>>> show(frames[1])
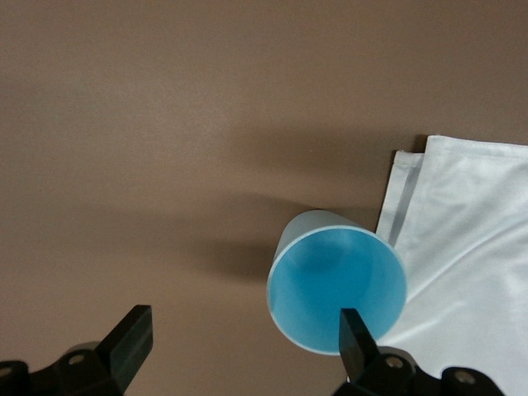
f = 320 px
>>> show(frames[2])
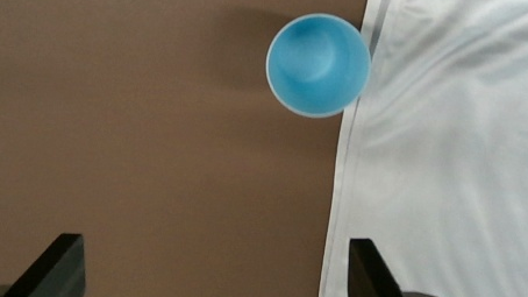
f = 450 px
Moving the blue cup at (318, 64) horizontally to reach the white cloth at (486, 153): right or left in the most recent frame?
right

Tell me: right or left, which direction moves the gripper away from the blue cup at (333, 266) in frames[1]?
left

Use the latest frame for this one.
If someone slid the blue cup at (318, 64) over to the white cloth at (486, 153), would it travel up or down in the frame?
down

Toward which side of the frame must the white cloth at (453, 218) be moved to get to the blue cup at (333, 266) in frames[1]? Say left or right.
left

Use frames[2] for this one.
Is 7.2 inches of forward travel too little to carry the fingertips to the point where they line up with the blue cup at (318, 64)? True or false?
true

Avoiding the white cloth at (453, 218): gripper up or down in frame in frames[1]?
down

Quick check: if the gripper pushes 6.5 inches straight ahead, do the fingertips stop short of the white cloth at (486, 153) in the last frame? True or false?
true

